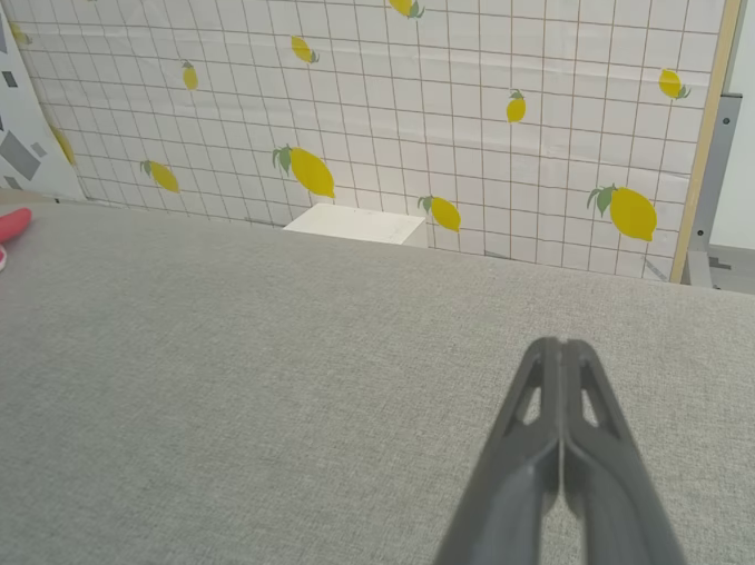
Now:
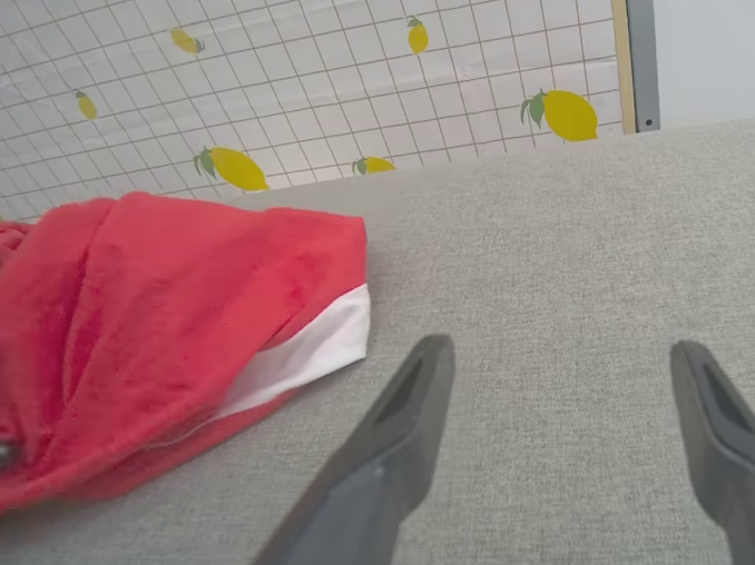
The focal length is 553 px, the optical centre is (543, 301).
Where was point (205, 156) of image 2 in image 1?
[285, 152]
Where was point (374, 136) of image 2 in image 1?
[448, 180]
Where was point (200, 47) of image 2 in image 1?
[315, 59]
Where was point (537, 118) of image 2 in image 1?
[601, 207]
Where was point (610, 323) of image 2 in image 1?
[677, 514]
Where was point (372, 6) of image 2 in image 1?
[484, 71]
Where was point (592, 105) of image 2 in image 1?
[656, 210]
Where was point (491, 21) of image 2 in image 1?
[586, 114]
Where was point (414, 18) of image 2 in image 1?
[518, 92]
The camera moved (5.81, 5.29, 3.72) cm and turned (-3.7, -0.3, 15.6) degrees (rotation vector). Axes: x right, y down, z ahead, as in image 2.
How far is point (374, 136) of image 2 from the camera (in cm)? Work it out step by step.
In image 1: (448, 180)
Lens distortion: small
Without the rotation = (448, 180) rotated by (3.7, 0.3, -15.6) degrees = (415, 173)
Disparity in x = 415 - 374 = 41 px
Pixels from centre = 415 - 543 = -128 px
Depth = (focal length * move right - pixels from centre * move ahead) / disparity = (553 * 5.81 - (-128) * 3.72) / 41 = (3212.93 - (-476.16)) / 41 = 3689.09 / 41 = 90.0 cm
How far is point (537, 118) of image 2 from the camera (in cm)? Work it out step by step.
In image 1: (601, 207)
Lens distortion: small
Without the rotation = (601, 207) rotated by (3.7, 0.3, -15.6) degrees = (572, 157)
Disparity in y = 157 - 118 = 39 px
Pixels from centre = 157 - 301 = -144 px
Depth = (focal length * move down - pixels from centre * move ahead) / disparity = (553 * 5.29 - (-144) * 3.72) / 39 = (2925.37 - (-535.68)) / 39 = 3461.05 / 39 = 88.7 cm
